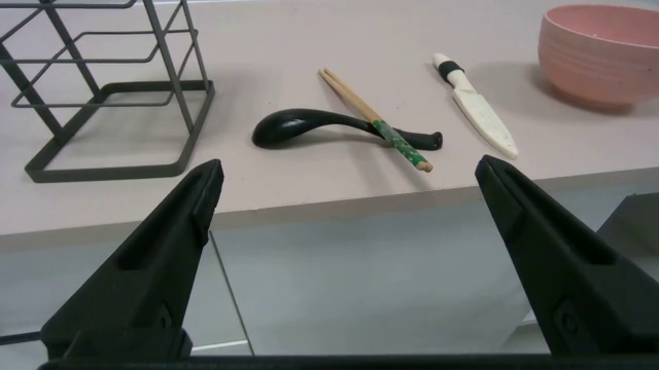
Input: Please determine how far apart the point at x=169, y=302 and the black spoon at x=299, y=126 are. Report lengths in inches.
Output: 8.5 inches
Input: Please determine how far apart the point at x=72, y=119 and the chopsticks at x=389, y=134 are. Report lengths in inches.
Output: 11.5 inches
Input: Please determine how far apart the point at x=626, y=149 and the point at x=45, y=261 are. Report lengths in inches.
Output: 19.5 inches
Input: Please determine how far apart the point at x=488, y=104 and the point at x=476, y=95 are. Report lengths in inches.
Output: 0.7 inches
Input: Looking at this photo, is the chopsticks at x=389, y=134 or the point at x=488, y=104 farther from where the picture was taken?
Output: The point at x=488, y=104
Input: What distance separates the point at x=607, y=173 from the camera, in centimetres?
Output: 26.6 centimetres
